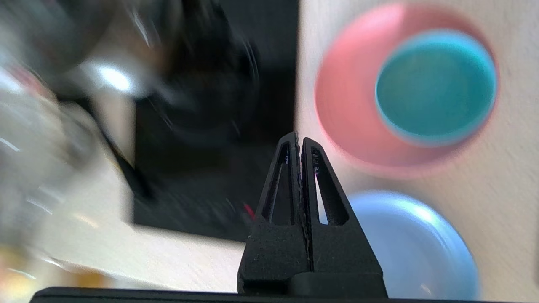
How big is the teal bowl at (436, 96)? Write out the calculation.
True size ≈ 14.1 cm
Opposite edges: (436, 30), (436, 146)
Size in the image = 146 - 30 = 116 px
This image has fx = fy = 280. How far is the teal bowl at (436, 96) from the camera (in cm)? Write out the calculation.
Distance from the camera = focal length · true size / size in the image = 280 · 14.1 / 116 = 34.0 cm
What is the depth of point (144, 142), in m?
0.485
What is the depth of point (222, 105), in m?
0.431
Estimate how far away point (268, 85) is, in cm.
40.8
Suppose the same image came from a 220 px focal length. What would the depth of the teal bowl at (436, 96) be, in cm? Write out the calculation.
Distance from the camera = focal length · true size / size in the image = 220 · 14.1 / 116 = 26.7 cm
